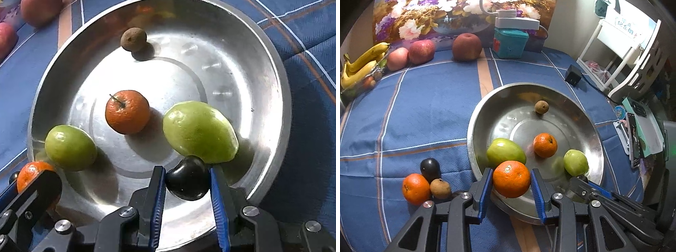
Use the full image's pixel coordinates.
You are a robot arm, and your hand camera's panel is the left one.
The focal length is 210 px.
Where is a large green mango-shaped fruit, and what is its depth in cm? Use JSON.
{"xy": [200, 131], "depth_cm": 12.9}
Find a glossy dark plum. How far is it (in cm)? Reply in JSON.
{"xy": [187, 182], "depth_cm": 11.2}
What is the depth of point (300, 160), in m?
0.139
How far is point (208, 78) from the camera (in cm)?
17.8
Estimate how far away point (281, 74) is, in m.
0.131
